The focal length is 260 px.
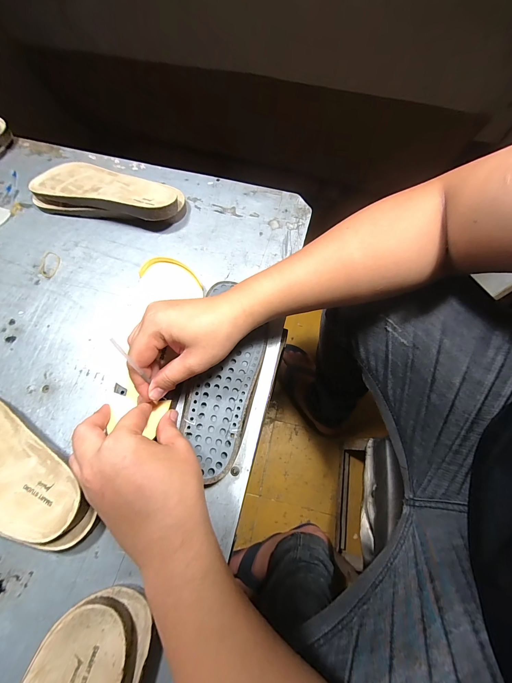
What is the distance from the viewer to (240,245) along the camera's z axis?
44.8 cm

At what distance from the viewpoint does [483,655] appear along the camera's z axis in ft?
0.82

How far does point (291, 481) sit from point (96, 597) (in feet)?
1.77

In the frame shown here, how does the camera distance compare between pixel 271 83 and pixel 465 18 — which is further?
pixel 271 83

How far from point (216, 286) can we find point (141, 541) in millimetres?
305

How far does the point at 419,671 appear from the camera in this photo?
24.4 centimetres

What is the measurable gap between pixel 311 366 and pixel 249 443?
494mm

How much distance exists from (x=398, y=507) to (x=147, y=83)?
138.6 centimetres

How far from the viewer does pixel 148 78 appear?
2.905 feet

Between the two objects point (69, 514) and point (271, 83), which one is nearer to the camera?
point (69, 514)

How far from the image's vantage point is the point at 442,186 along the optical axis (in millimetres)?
269

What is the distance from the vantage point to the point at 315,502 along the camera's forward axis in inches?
27.61

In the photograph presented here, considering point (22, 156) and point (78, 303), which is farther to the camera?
point (22, 156)

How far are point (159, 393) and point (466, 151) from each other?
1.16 meters

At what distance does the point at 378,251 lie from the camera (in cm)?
27.3

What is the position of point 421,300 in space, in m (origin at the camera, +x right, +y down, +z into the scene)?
(0.217, -0.053, 0.346)

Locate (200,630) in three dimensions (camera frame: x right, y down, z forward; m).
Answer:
(-0.037, 0.196, 0.179)

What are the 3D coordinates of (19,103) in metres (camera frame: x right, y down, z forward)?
(-0.948, -0.953, 1.059)

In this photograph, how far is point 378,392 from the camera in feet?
1.32

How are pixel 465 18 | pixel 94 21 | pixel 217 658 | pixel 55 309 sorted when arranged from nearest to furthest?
1. pixel 217 658
2. pixel 55 309
3. pixel 465 18
4. pixel 94 21

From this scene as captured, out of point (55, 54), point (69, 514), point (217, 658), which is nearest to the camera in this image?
point (217, 658)

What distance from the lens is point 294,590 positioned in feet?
1.39

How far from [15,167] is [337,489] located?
101.2 centimetres
